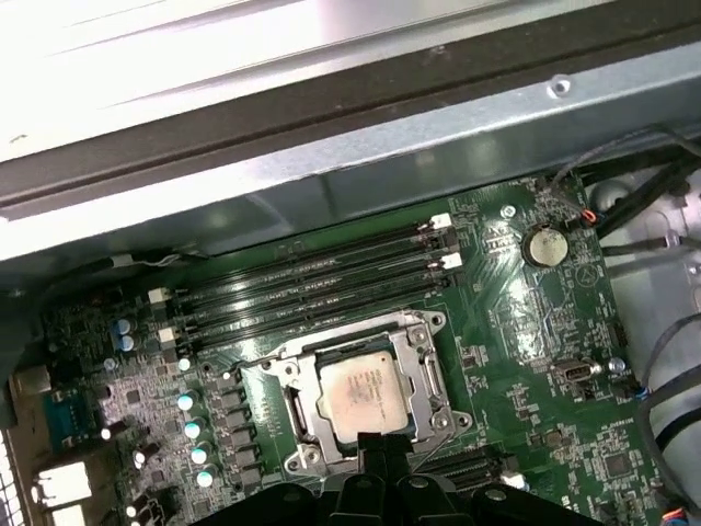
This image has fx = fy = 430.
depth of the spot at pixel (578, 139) Somewhere near 17.9 centimetres.
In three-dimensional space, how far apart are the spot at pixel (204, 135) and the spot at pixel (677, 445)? Somewhere around 29.5 centimetres.
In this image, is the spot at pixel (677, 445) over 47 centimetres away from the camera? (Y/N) N
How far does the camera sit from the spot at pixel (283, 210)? 17.3 centimetres, roughly.
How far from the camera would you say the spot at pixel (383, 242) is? About 23.1 centimetres.
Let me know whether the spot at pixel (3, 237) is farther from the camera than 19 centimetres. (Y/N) N
